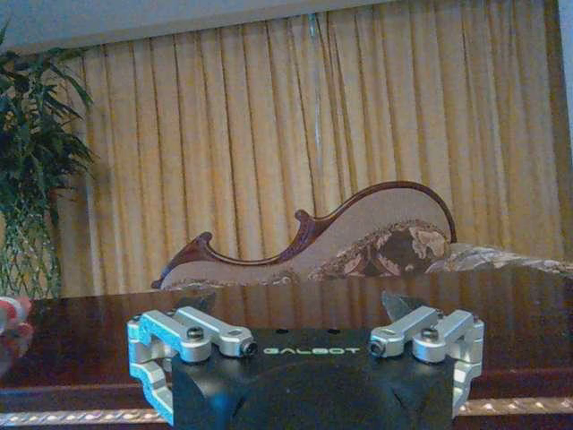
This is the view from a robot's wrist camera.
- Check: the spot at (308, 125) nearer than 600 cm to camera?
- yep
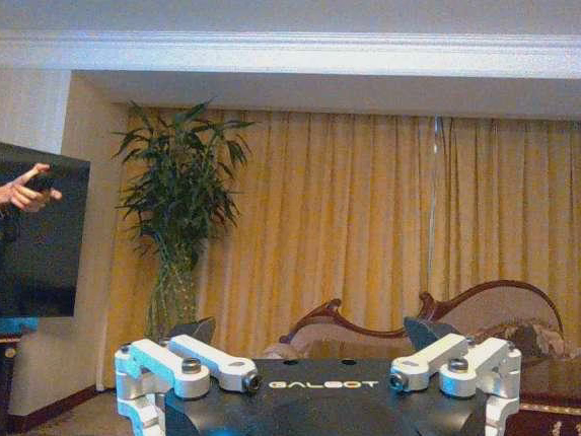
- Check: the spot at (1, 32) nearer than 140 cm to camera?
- nope
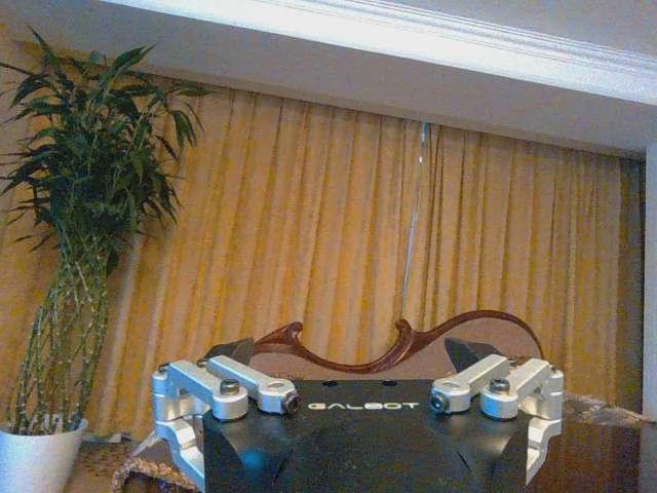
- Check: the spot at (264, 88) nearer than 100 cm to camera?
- nope
